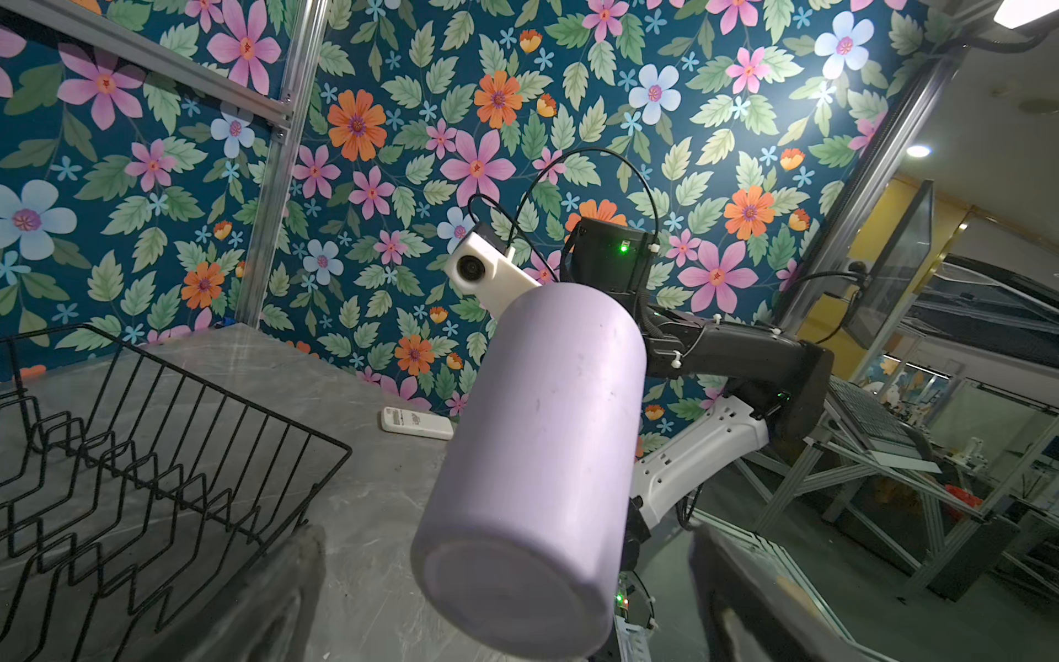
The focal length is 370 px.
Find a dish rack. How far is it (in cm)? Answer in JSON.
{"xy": [141, 522], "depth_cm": 37.0}
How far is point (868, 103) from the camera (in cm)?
62.5
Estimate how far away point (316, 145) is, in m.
0.73
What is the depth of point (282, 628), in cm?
7.6
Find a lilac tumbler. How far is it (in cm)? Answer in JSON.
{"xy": [516, 545], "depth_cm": 11.7}
